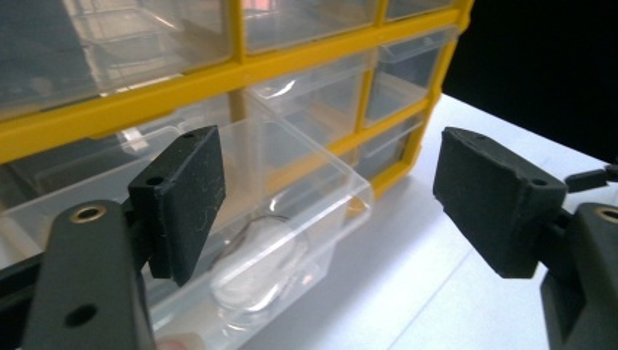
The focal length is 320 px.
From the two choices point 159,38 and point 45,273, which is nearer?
point 45,273

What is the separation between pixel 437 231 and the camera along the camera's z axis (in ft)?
1.224

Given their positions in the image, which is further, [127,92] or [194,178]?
[127,92]

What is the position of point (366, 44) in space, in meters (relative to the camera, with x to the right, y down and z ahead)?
(0.042, -0.096, 0.231)

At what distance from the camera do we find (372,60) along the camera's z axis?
0.791 feet

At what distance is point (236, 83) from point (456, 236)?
12.36 inches

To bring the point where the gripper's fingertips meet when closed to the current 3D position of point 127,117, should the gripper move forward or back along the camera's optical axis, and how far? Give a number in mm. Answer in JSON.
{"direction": "forward", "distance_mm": 31}

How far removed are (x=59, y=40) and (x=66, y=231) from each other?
3.73 inches

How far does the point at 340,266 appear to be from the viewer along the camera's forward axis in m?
0.328

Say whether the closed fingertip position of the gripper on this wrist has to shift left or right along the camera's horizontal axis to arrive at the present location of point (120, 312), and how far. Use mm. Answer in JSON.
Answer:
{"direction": "left", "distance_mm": 35}

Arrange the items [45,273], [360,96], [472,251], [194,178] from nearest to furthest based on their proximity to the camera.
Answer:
[45,273]
[194,178]
[360,96]
[472,251]

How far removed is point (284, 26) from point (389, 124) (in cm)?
18.0

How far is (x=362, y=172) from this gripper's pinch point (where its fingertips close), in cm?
26.1

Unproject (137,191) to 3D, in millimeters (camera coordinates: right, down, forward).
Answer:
(-41, 4, 75)

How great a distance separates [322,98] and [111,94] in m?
0.144

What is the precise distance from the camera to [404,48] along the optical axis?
0.259 meters

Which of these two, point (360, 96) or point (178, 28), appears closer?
point (178, 28)

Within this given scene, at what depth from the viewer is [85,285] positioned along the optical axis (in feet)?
0.178

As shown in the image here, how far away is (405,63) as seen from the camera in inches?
11.49

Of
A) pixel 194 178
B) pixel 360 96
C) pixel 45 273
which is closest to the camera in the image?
pixel 45 273

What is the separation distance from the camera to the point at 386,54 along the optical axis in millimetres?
247

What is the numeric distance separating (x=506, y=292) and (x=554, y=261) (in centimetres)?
29.7

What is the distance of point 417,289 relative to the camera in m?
0.314

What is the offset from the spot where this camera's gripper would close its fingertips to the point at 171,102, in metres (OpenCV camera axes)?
(-0.070, -0.030, 0.042)

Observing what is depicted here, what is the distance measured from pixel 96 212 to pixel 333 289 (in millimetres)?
266

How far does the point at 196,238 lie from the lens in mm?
92

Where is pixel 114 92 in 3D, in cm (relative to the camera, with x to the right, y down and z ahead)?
(-8.5, -3.6, 13.7)
